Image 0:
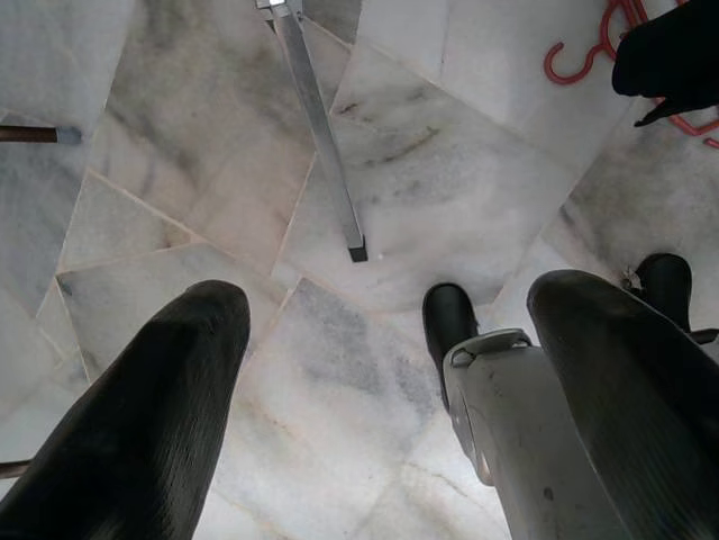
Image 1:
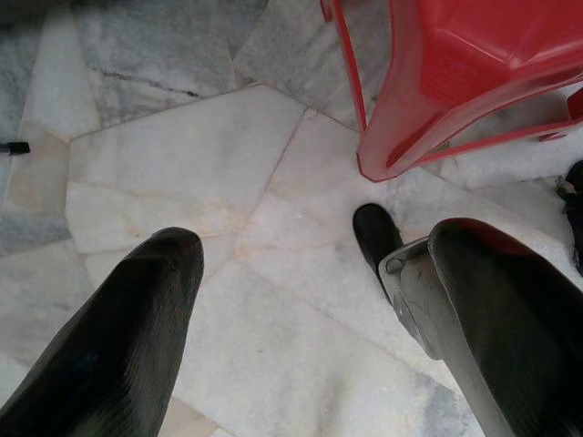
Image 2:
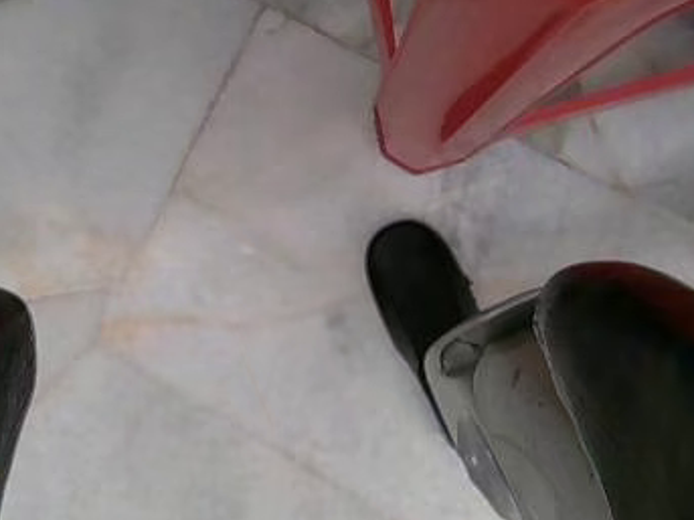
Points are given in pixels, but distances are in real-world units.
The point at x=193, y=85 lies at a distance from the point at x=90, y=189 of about 5 inches.
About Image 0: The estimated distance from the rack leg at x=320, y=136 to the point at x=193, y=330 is 14 inches.
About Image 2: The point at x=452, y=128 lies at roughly 18 inches from the camera.
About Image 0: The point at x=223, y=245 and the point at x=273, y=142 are 6 inches apart.
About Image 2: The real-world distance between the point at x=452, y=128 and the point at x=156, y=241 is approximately 12 inches.
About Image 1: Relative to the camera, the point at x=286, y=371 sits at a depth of 27 inches.
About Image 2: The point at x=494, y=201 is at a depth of 26 inches.
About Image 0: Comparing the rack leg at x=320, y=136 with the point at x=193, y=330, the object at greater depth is the rack leg at x=320, y=136.
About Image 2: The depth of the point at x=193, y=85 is 25 inches.
